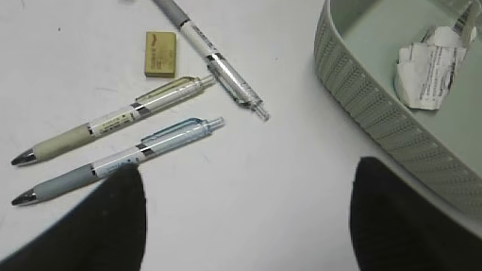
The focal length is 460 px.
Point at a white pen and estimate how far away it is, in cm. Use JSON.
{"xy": [183, 89], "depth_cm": 33.0}
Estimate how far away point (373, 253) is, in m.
0.106
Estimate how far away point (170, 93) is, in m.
0.329
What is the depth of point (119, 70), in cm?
33.7
